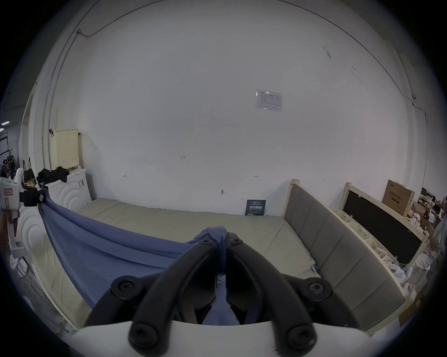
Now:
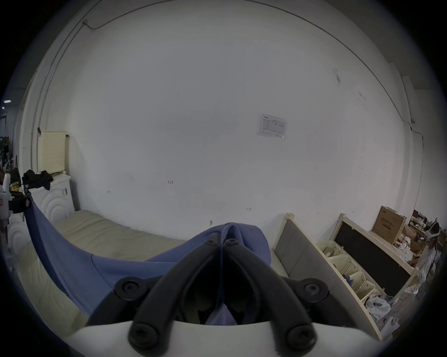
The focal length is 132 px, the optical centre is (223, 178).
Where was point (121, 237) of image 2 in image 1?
[138, 214]
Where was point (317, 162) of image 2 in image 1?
[315, 130]
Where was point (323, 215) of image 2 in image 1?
[329, 183]
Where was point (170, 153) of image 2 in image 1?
[181, 131]
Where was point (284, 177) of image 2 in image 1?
[286, 144]
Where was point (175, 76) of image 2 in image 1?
[178, 66]
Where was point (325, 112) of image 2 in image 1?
[318, 85]
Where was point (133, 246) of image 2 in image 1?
[150, 219]
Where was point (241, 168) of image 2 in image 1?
[244, 138]
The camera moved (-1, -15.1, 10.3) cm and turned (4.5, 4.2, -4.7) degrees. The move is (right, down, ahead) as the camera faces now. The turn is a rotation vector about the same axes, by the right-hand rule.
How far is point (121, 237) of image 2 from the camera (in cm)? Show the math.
In image 1: (138, 214)
Lens distortion: too large to triangulate
Depth by eye ≈ 77.1 cm
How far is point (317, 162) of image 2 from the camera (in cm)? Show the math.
In image 1: (315, 130)
Lens distortion: too large to triangulate
Depth by eye ≈ 94.3 cm
